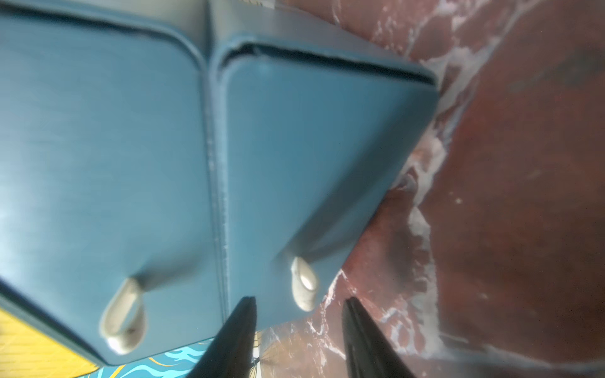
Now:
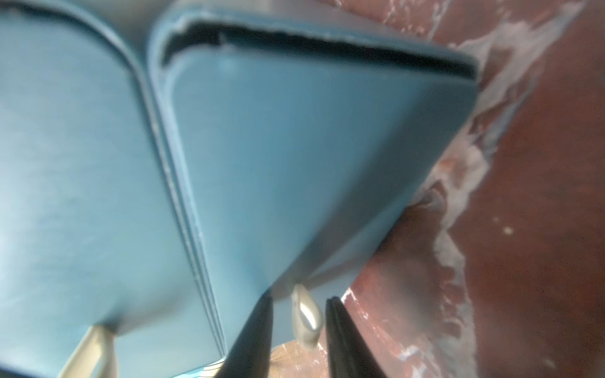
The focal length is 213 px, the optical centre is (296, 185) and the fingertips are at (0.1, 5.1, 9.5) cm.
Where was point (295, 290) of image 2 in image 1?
[295, 262]
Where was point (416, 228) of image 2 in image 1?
[395, 207]
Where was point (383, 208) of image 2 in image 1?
[370, 187]
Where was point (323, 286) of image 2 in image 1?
[320, 261]
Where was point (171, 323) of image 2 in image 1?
[189, 285]
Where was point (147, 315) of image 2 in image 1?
[172, 271]
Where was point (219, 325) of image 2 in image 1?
[226, 293]
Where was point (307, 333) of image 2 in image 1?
[304, 293]
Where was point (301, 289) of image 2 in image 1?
[301, 261]
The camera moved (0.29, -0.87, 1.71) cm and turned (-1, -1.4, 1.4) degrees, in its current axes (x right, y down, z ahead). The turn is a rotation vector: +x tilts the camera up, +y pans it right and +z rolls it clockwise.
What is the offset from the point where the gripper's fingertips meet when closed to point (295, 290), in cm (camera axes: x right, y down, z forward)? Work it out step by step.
In image 1: (295, 262)
Lens distortion: small
Corrected for the turn = (295, 262) rotated by (1, 1.4, -1.4) degrees = (302, 258)
Shift in y = 258 − 290 = -32 px
Pixels from centre = 258 − 185 = 73 px
Depth = (focal length × move down − pixels from centre × move ahead) / shift = (213 × (-0.87) − 73 × 1.71) / (-32) = (-185.31 − 124.83) / (-32) = -310.14 / (-32) = 9.7 cm
Right of the camera ≈ 0.0 cm
Down from the camera ≈ 4.5 cm
From the fingertips = (right, down, depth) − fingertips = (0.0, 4.5, 9.7) − (0.1, 5.1, 9.5) = (-0.1, -0.6, 0.2) cm
Would closing now pinch that exact spot? yes
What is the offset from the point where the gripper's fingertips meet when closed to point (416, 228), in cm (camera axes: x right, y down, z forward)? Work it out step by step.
In image 1: (395, 207)
Lens distortion: small
Corrected for the turn = (395, 207) rotated by (1, 1.4, -1.4) degrees = (402, 201)
Shift in y = 201 − 228 = -27 px
Pixels from centre = 201 − 185 = 16 px
Depth = (focal length × move down − pixels from centre × move ahead) / shift = (213 × (-0.87) − 16 × 1.71) / (-27) = (-185.31 − 27.36) / (-27) = -212.67 / (-27) = 7.9 cm
Right of the camera = (x − centre x) × depth / focal length = (416 − 296) × 7.9 / 213 = 4.5 cm
Down from the camera = (y − centre y) × depth / focal length = (228 − 185) × 7.9 / 213 = 1.6 cm
From the fingertips = (right, down, depth) − fingertips = (4.5, 1.6, 7.9) − (0.1, 5.1, 9.5) = (4.4, -3.5, -1.6) cm
Would closing now pinch that exact spot? no
